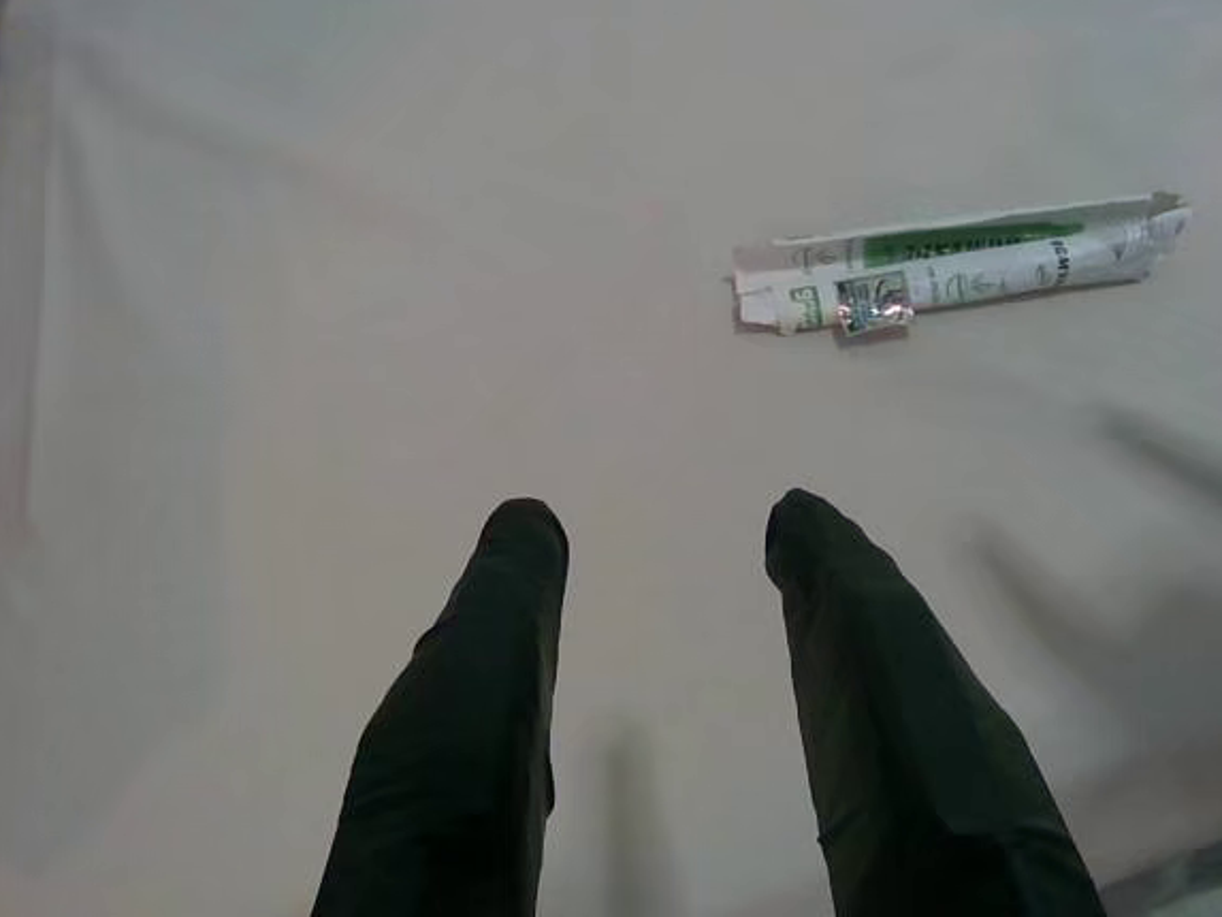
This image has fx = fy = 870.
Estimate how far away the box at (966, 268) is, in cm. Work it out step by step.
Physical size: about 13.6 cm
Opposite edges: (737, 296), (1173, 243)
Apparent size = sqrt((1173 - 737)^2 + (296 - 243)^2) = 439 px
Distance from the camera = focal length * physical size / apparent size = 870 * 13.6 / 439 = 27.0 cm
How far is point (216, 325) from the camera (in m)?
0.340
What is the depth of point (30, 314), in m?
0.368
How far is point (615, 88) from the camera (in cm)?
37.6
